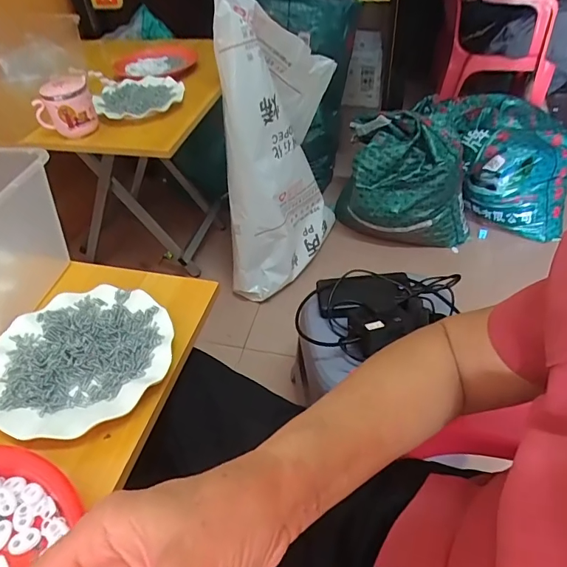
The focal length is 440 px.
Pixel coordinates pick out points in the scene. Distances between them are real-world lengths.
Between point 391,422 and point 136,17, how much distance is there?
1.232 metres

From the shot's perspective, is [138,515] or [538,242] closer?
[138,515]

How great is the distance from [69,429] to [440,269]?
106.7 centimetres

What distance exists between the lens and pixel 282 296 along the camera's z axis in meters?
1.147

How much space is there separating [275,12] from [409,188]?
1.645 feet

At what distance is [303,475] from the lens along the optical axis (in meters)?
0.217

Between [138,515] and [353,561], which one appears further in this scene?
[353,561]

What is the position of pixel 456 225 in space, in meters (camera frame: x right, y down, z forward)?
(0.460, -0.153, 1.185)

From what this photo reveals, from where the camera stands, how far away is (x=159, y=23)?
1.166m

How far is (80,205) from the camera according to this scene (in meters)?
1.096

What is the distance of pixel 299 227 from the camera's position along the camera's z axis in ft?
3.615

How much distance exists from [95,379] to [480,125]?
3.570 feet

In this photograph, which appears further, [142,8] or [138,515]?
[142,8]

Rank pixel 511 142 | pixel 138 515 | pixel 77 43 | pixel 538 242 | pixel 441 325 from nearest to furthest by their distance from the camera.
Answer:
pixel 138 515 → pixel 441 325 → pixel 77 43 → pixel 511 142 → pixel 538 242

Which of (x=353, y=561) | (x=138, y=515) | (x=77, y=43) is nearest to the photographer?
(x=138, y=515)

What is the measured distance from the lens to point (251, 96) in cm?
85.6

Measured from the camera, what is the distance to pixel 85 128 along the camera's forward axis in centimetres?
76.8

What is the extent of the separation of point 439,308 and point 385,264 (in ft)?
1.987

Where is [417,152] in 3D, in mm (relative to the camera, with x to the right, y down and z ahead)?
(323, -315, 1081)

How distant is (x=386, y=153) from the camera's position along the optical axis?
1.077m

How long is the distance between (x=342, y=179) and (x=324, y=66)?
44.7cm

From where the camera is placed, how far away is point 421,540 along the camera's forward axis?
0.324 meters

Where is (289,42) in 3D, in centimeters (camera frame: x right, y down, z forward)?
(1.0, -46.8, 87.4)
